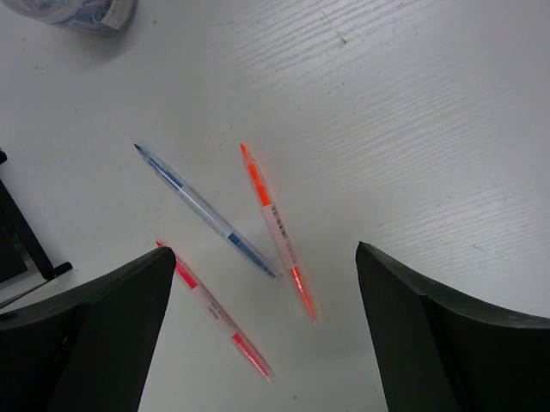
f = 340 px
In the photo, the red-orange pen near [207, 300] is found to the left of the gripper.
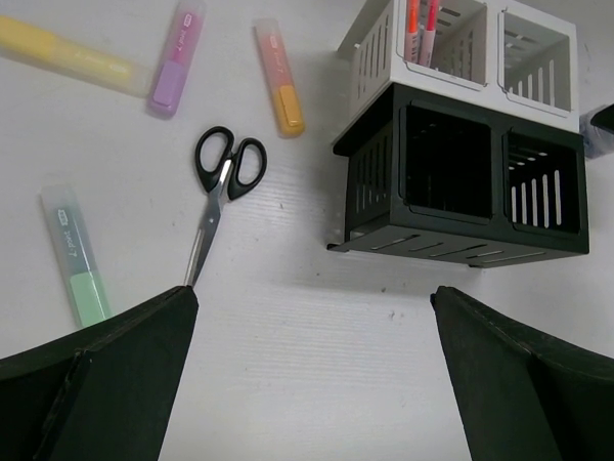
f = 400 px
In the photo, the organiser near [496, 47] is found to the right of the gripper.
